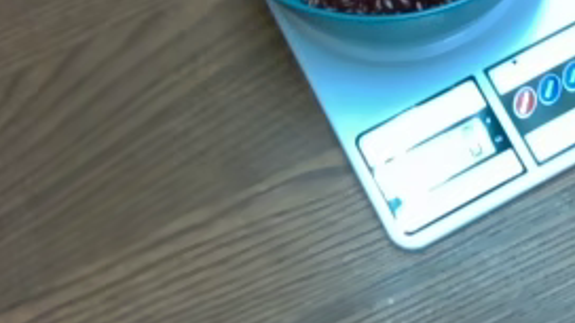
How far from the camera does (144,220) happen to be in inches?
15.08

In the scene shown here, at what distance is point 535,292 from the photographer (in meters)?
0.321

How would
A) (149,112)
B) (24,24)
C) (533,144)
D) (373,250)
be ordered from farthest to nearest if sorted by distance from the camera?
1. (24,24)
2. (149,112)
3. (373,250)
4. (533,144)

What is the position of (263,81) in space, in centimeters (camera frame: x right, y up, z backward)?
(-1.2, 4.4, -38.7)

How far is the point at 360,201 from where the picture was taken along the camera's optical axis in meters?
0.356

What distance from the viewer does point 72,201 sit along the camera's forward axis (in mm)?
396

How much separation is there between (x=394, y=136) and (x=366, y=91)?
0.027m

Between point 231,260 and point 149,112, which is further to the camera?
point 149,112

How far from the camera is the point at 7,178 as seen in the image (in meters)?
0.409

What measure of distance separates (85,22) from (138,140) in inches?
3.21

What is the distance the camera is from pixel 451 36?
0.321 meters

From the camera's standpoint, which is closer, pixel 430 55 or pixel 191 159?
pixel 430 55

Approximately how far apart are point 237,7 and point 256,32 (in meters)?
0.020

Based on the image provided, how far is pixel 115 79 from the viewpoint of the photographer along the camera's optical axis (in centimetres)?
41.0

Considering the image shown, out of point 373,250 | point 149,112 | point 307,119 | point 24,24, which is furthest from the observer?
point 24,24

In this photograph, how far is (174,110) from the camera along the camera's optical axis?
39.6 centimetres

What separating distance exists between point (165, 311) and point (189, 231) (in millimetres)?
41

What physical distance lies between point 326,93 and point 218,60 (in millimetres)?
77

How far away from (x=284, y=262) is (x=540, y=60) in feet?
0.542

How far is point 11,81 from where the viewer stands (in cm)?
42.5

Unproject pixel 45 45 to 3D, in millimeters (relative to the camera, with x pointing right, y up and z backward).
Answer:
(-133, 66, -427)

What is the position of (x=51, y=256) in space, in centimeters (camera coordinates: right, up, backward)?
(-11.8, -4.9, -39.1)

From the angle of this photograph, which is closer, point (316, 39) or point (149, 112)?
point (316, 39)
